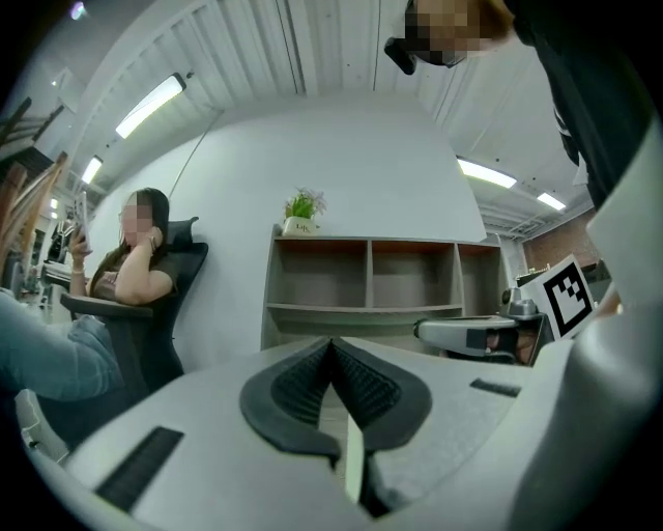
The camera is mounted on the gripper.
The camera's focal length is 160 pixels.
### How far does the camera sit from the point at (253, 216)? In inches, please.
27.2 inches.

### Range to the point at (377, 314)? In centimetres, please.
It's 52.9 centimetres away.

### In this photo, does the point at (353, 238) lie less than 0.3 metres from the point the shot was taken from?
No

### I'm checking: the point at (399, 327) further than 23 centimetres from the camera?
Yes

